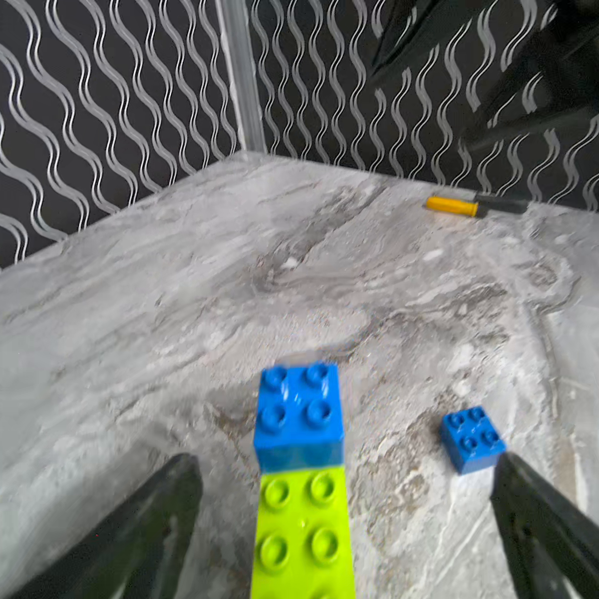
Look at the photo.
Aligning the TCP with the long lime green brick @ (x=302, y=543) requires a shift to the left.
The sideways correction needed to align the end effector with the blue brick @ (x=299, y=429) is 1.6 cm left.
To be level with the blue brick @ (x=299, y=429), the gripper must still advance 1.7 cm.
